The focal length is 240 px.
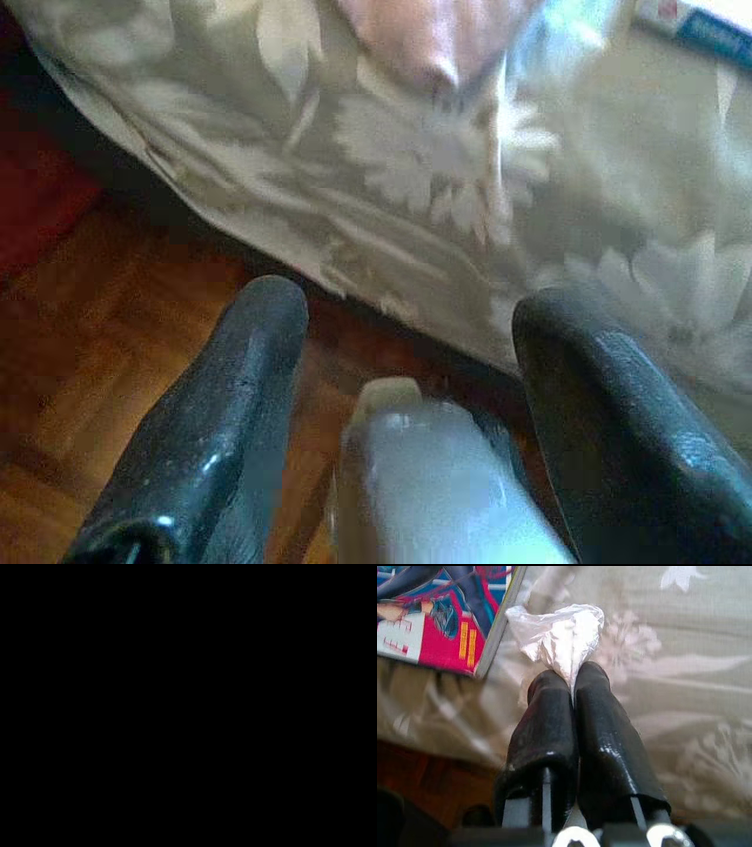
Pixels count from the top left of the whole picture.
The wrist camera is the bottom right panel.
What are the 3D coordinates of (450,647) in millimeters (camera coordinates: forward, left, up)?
(155, 74, 37)

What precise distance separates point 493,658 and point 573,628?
0.056 m

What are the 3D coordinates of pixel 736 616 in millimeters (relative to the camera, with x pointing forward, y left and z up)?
(143, -108, 54)

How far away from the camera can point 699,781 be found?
13.8 centimetres

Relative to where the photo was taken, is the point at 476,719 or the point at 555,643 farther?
the point at 476,719

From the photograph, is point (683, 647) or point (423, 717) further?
point (423, 717)

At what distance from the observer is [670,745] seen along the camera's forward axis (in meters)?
0.138

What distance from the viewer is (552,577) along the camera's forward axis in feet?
0.554

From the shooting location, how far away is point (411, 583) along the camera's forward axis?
17.3 cm

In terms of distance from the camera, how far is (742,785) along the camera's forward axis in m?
0.133

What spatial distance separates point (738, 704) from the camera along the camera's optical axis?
133mm

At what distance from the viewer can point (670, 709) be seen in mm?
139

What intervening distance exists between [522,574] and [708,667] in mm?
140

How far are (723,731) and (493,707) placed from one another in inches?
5.57

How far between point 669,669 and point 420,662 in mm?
163

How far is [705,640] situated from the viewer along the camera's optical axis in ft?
0.471
